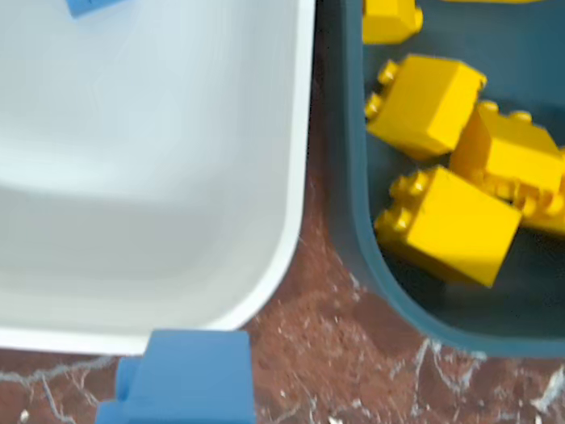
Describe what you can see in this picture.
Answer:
Two plastic trays with rounded corners sit side by side on a reddish-brown, marble-like surface. The white one on the left has a bit of a blue object at its top edge, and the dark blue-grey one on the right holds several yellow studded bricks. A blue block-like object is at the bottom of the view.
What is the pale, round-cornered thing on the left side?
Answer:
A white plastic tray
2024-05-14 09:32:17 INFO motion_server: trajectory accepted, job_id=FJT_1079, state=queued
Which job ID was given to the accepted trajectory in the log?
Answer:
FJT_1079
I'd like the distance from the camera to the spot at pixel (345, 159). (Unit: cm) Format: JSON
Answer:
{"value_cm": 20}
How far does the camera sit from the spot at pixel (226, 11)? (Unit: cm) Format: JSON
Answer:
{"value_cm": 25}
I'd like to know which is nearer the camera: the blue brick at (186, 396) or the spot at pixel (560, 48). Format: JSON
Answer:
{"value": "blue brick at (186, 396)"}
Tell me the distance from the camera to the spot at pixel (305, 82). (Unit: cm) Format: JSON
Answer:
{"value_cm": 19}
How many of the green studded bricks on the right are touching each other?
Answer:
The studded bricks on the right are yellow, not green.
